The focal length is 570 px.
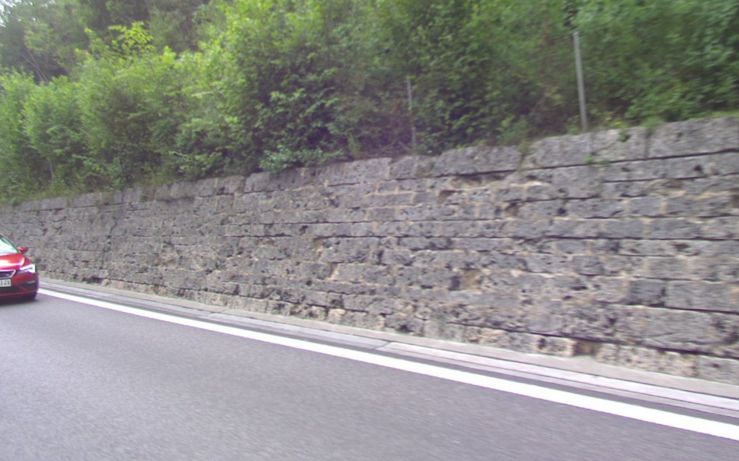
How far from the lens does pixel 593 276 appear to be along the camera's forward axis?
566cm

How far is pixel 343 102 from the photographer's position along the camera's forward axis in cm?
887

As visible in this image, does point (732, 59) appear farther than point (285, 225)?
No

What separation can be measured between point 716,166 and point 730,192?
10.7 inches

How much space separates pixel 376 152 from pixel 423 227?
180 centimetres

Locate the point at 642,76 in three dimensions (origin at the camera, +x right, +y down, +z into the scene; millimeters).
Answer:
(3034, -1666, 6108)

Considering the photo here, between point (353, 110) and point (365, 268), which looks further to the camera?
point (353, 110)

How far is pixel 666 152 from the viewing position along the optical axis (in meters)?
5.49

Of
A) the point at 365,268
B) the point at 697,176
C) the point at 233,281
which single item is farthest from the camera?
the point at 233,281

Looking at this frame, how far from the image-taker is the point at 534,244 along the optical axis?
6227 mm

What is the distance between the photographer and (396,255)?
24.9 feet

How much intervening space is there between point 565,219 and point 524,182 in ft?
2.26

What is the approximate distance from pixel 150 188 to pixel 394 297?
27.1 feet

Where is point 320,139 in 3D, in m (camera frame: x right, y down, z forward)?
(-0.82, -1.51, 9.66)

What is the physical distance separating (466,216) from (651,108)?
2.37 m

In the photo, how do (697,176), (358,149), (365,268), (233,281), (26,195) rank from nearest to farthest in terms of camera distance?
(697,176) → (365,268) → (358,149) → (233,281) → (26,195)

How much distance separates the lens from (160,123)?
12.4 meters

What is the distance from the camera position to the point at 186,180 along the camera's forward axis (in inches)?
477

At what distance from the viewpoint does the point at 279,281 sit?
9091 mm

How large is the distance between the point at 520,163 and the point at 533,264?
3.99 feet

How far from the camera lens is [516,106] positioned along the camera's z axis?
766 cm

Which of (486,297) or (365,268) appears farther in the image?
(365,268)

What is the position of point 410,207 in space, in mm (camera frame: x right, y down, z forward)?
(556, -300, 7612)
